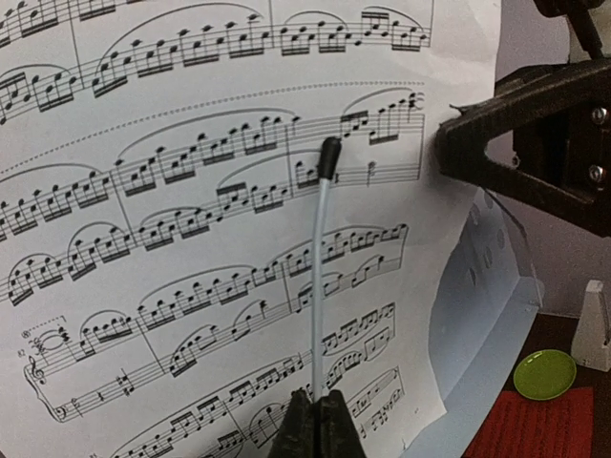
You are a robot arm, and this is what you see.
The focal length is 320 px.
The distance from the camera to the surface at (555, 281) comes out to 720 millimetres.
The z-distance from the camera to the surface at (531, 339) is 679 millimetres.
Seen from the camera, the surface at (572, 320) lies at a depth of 639 millimetres.
In terms of distance to the camera, between the surface at (504, 325) and the surface at (519, 365) the larger belongs to the surface at (519, 365).
The range from the camera to the surface at (458, 384) is 211 millimetres.
The surface at (517, 368) lies at roughly 609 millimetres from the camera.
